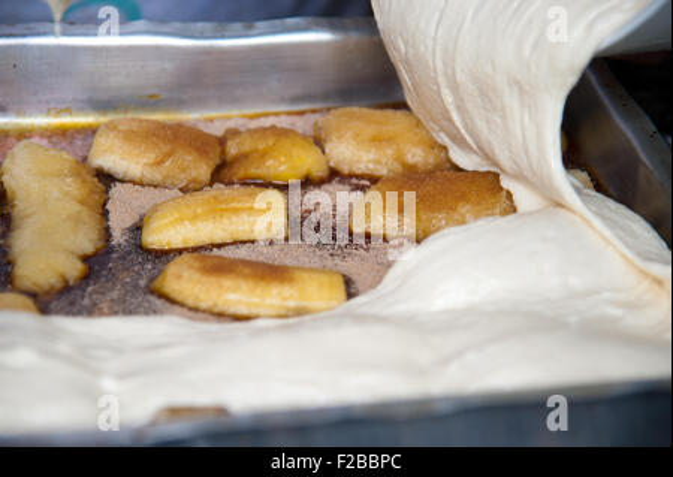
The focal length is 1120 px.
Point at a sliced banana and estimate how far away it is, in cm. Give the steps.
Pixel: (249, 287)
Edges: (154, 281), (344, 293)
Size in the image = √((344 − 154)² + (293 − 281)²) = 190 px
Physical size ≈ 9.0 cm
Depth = focal length × physical size ÷ size in the image = 1120 × 9.0 ÷ 190 = 53.1 cm
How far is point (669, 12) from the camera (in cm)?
47.4
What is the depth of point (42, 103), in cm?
65.6
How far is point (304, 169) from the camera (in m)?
0.613
